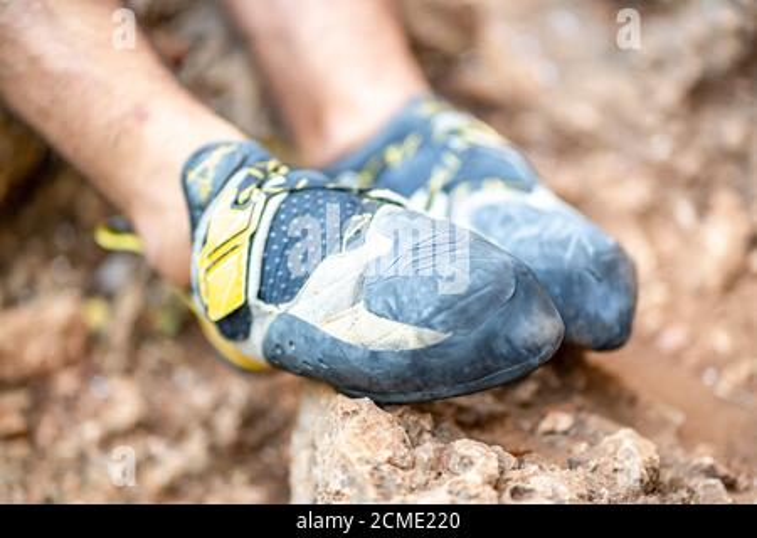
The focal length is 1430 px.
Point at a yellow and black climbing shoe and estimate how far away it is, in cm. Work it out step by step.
Pixel: (354, 284)
Opposite edges: (192, 221), (545, 358)
Size in pixels = √((545 − 192)² + (358 − 221)²) = 379 px
True size ≈ 19.0 cm
Depth = focal length × true size / size in pixels = 1430 × 19.0 / 379 = 71.7 cm
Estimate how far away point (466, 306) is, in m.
0.684
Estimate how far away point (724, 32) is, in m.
1.025
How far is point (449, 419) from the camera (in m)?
0.756
